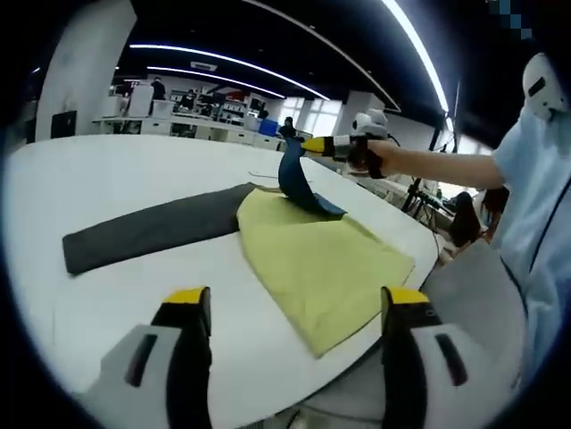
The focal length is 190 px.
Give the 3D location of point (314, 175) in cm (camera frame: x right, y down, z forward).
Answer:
(10.0, -16.7, 92.5)

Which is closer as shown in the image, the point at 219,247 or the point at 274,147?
the point at 219,247

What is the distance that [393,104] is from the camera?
3823mm

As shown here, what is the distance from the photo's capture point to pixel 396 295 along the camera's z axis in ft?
0.306

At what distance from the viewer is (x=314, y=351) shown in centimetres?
15.4

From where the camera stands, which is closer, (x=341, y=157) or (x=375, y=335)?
(x=375, y=335)

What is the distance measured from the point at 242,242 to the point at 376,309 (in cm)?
23.1

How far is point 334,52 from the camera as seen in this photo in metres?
2.655

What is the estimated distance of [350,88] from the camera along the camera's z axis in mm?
4169

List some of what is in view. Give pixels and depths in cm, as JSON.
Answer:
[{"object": "white table", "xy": [135, 170], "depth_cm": 36.7}, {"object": "blue sleeve", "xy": [297, 178], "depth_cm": 39.7}, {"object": "garment", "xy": [320, 260], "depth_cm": 30.5}]

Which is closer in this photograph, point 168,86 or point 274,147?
point 274,147

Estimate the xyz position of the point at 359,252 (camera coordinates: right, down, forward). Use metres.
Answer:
(0.133, 0.089, 0.365)

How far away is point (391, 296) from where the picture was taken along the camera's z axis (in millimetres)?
95

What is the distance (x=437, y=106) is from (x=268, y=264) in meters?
4.786

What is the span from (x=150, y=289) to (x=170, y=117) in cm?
234.4

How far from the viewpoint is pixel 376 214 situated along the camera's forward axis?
0.664m

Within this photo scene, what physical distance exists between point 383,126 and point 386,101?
4.989 metres

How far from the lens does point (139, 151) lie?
0.502 m
